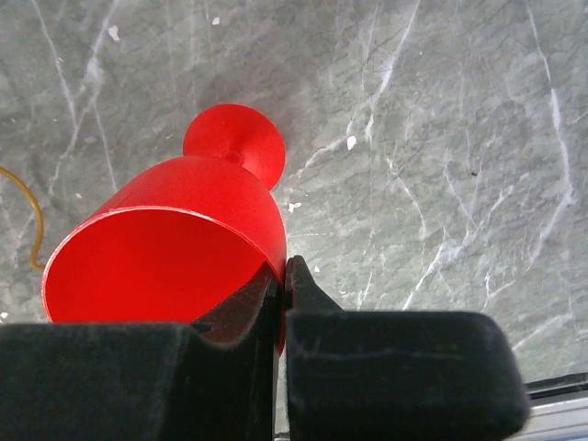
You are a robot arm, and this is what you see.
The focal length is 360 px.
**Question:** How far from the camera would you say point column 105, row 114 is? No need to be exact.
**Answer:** 29 centimeters

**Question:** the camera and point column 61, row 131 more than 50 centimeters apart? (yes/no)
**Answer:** No

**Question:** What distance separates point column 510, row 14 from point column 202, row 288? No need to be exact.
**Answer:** 27 centimeters

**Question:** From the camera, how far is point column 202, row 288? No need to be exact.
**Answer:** 17 centimeters

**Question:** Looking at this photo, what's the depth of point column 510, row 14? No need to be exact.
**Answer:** 25 centimeters

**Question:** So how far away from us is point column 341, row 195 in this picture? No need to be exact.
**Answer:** 31 centimeters

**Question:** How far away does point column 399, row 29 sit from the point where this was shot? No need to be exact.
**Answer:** 26 centimeters

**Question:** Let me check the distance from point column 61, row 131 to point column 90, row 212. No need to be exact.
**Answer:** 7 centimeters

